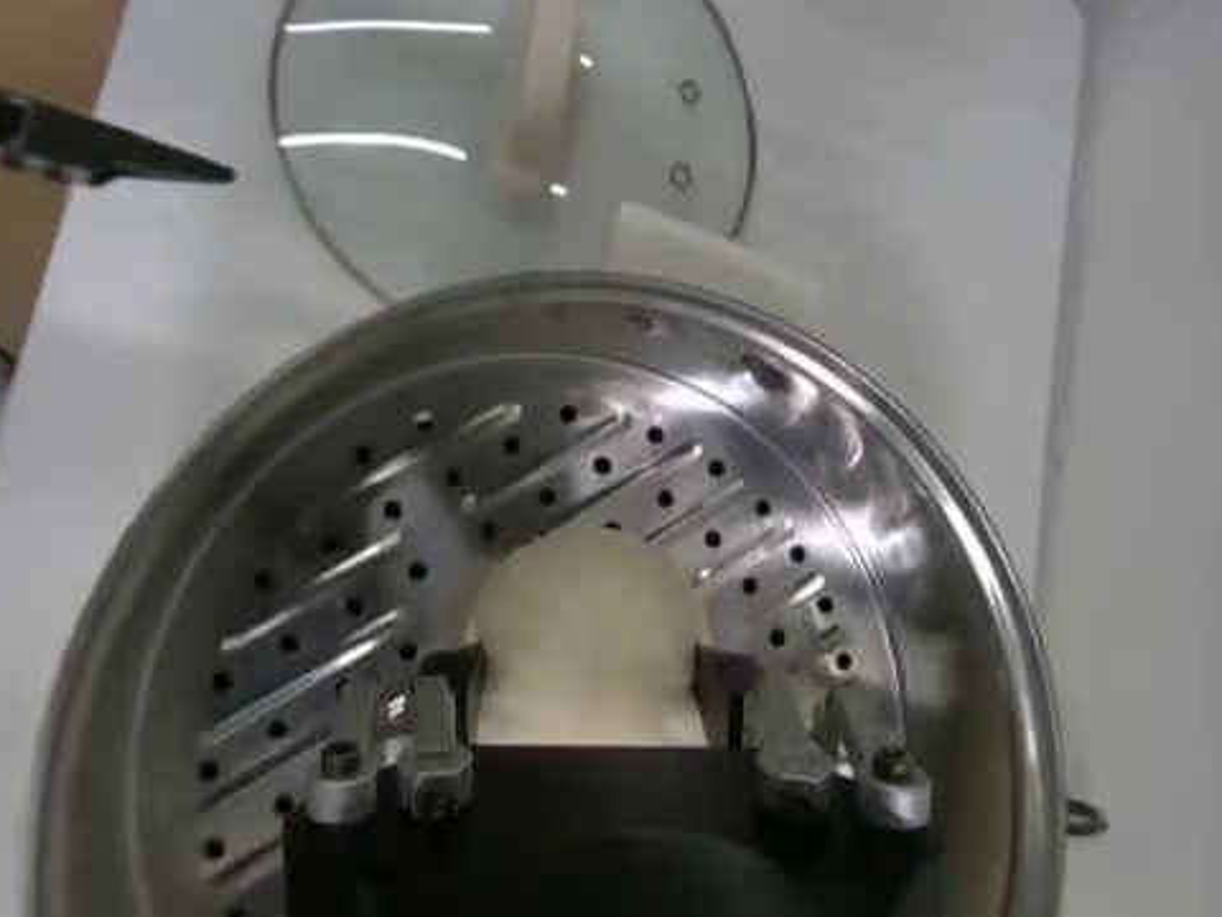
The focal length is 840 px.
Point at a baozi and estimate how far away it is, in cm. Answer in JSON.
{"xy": [591, 622], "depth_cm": 22.9}
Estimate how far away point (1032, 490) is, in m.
0.525
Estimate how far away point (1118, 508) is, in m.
0.484
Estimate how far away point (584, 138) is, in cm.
48.6
